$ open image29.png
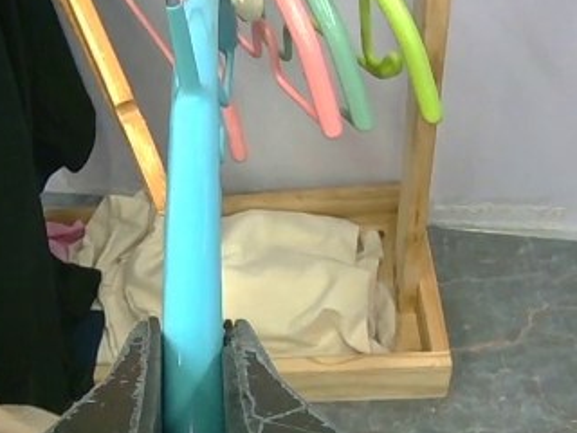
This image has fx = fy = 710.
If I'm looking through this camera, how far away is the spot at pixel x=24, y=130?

Around 0.520 m

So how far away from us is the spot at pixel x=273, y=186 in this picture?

Around 0.816 m

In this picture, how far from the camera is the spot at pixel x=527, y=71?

Around 0.687 m

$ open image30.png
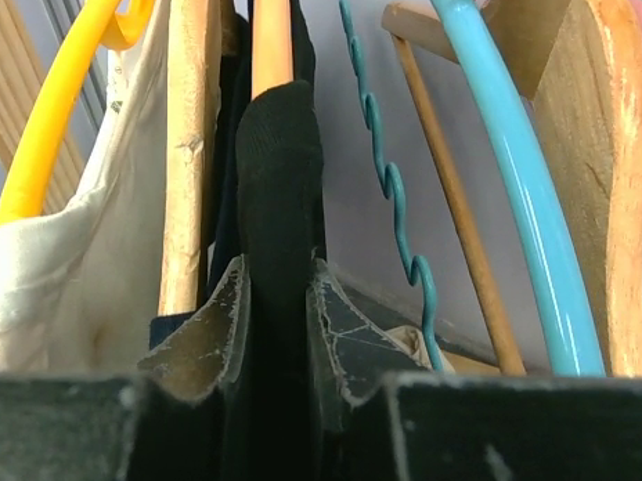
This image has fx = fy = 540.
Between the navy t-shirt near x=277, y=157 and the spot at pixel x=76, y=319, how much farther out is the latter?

Around 0.024 m

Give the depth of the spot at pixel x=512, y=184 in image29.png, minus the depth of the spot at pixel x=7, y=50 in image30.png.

0.521 m

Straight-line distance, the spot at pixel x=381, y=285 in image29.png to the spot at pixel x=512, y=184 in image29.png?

Around 0.194 m

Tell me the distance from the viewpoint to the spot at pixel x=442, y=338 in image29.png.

Around 0.640 m

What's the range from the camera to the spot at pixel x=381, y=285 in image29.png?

Around 0.704 m

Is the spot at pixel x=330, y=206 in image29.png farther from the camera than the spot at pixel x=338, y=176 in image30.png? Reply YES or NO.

YES

